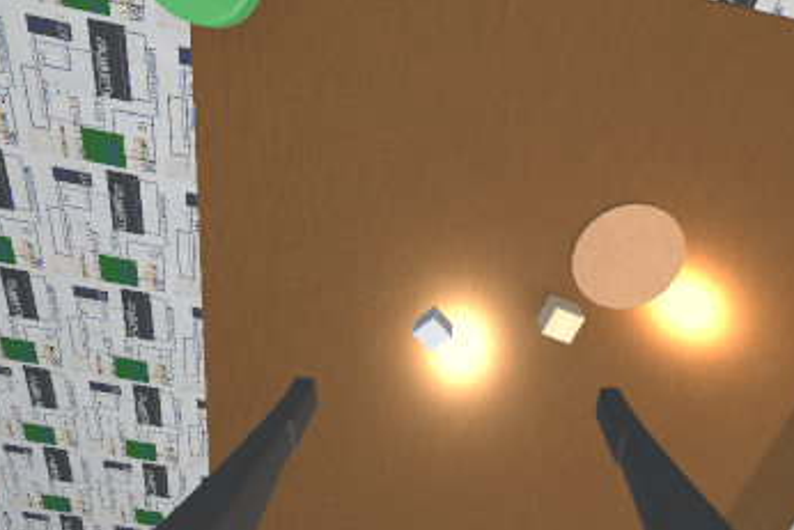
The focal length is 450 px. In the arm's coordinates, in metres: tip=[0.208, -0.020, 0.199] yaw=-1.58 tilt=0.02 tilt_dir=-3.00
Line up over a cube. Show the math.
Cube: pixel (561, 320)
Going straight down, the gripper lands at: (460, 205)
Error right in the picture: about 0.096 m
Error up in the picture: about -0.098 m
Picture right, in the arm's axes = (cos(yaw), sin(yaw)) = (cos(-1.58), sin(-1.58)) = (-0.009, -1.000)
Picture up, in the arm's axes = (-sin(yaw), cos(yaw)) = (1.000, -0.009)
Move = error right * picture right + error up * picture up = 0.096 * (-0.009, -1.000) + (-0.098) * (1.000, -0.009) = (-0.099, -0.095) m
Target = tip + move = (0.208, -0.020) + (-0.099, -0.095) = (0.109, -0.115) m
Length of the move = sqrt((-0.099)^2 + (-0.095)^2) = 0.137 m
Lined up before the move (within 0.02 m)? 0.137 >= 0.02, so no
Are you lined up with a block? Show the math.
Block: pixel (432, 329)
Going straight down, the gripper lands at: (460, 205)
Error right in the picture: about -0.024 m
Error up in the picture: about -0.114 m
Picture right, in the arm's axes = (cos(yaw), sin(yaw)) = (cos(-1.58), sin(-1.58)) = (-0.009, -1.000)
Picture up, in the arm's axes = (-sin(yaw), cos(yaw)) = (1.000, -0.009)
Move = error right * picture right + error up * picture up = -0.024 * (-0.009, -1.000) + (-0.114) * (1.000, -0.009) = (-0.114, 0.025) m
Target = tip + move = (0.208, -0.020) + (-0.114, 0.025) = (0.094, 0.005) m
Length of the move = sqrt((-0.114)^2 + 0.025^2) = 0.117 m
Lined up (within 0.02 m)? 0.117 >= 0.02, so no
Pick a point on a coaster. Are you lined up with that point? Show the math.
Coaster: pixel (627, 255)
Going straight down, the gripper lands at: (460, 205)
Error right in the picture: about 0.156 m
Error up in the picture: about -0.043 m
Picture right, in the arm's axes = (cos(yaw), sin(yaw)) = (cos(-1.58), sin(-1.58)) = (-0.009, -1.000)
Picture up, in the arm's axes = (-sin(yaw), cos(yaw)) = (1.000, -0.009)
Move = error right * picture right + error up * picture up = 0.156 * (-0.009, -1.000) + (-0.043) * (1.000, -0.009) = (-0.044, -0.156) m
Target = tip + move = (0.208, -0.020) + (-0.044, -0.156) = (0.164, -0.176) m
Length of the move = sqrt((-0.044)^2 + (-0.156)^2) = 0.162 m
Lined up (within 0.02 m)? 0.162 >= 0.02, so no
